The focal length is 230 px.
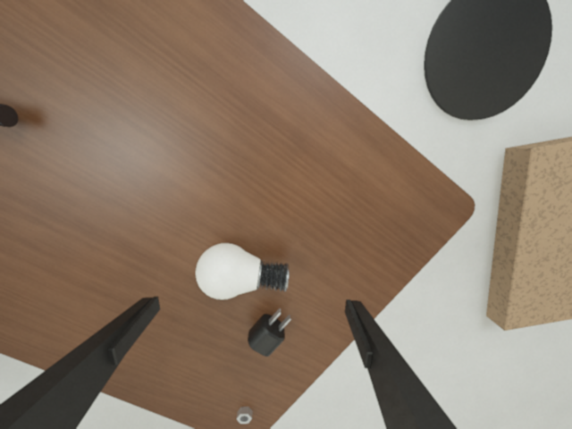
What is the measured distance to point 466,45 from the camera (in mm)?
177

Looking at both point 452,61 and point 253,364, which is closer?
point 452,61

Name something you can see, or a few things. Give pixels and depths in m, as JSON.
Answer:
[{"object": "nut", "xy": [244, 415], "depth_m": 0.276}, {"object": "bulb", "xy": [237, 273], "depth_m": 0.183}, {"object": "coaster", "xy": [486, 54], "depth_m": 0.180}, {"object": "charger", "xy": [267, 333], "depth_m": 0.220}]

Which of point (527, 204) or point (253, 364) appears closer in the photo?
point (527, 204)

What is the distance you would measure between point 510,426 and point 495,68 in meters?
0.460

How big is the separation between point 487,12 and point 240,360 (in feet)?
1.272

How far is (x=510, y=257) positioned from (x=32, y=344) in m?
0.491

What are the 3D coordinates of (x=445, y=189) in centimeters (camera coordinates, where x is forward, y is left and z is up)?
(21.5, -14.9, 2.3)

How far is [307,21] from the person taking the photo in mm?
171

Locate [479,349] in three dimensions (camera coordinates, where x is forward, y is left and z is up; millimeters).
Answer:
(276, -232, -162)

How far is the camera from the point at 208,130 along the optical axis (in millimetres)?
190

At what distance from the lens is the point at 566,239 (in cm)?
21.0

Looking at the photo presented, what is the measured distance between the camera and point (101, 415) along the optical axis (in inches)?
10.90

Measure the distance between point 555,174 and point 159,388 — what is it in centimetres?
44.8

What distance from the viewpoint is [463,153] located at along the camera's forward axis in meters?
0.206

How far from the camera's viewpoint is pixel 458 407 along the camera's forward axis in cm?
30.4

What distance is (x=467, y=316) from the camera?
26.0 centimetres

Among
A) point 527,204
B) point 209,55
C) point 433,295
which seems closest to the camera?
point 209,55
